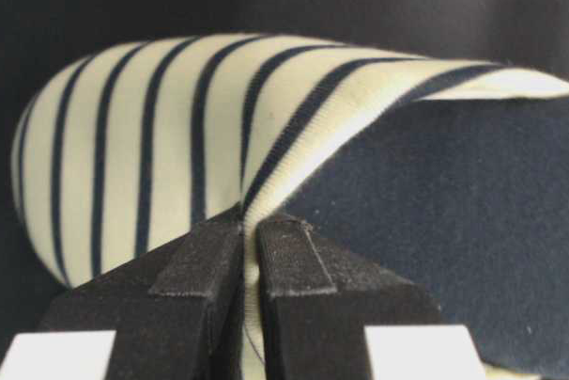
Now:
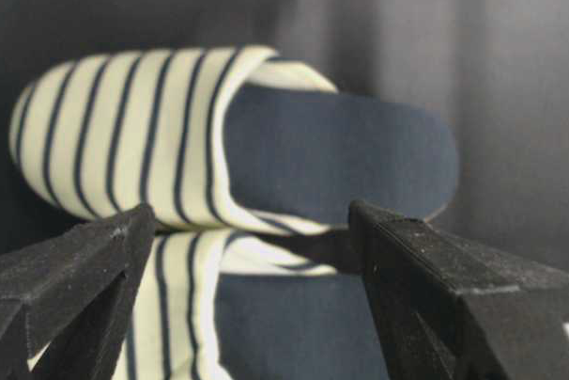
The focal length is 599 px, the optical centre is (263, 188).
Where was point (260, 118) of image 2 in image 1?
[388, 163]
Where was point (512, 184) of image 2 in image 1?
out of view
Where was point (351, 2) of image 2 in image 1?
out of view
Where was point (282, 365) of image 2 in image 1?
out of view
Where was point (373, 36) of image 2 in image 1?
out of view
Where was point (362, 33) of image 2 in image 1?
out of view
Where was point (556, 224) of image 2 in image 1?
out of view
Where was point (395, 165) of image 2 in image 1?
out of view
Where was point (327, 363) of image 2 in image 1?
out of view
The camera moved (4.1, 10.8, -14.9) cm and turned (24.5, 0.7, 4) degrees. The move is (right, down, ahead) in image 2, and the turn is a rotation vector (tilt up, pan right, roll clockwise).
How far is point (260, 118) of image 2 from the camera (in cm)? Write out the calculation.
In image 1: (388, 163)
Lens distortion: small
Corrected for the turn = (388, 163) rotated by (-24.5, -0.7, -4) degrees = (397, 421)
Disparity in y = 421 - 118 = 303 px
Pixels from centre = 421 - 188 = 233 px
Depth = (focal length * move down - pixels from centre * move ahead) / disparity = (599 * 10.8 - 233 * (-14.9)) / 303 = (6469.2 - (-3471.7)) / 303 = 9940.9 / 303 = 32.8 cm
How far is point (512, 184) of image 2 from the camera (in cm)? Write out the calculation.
In image 1: out of view, so can't triangulate
Estimated depth ~ 33.8 cm
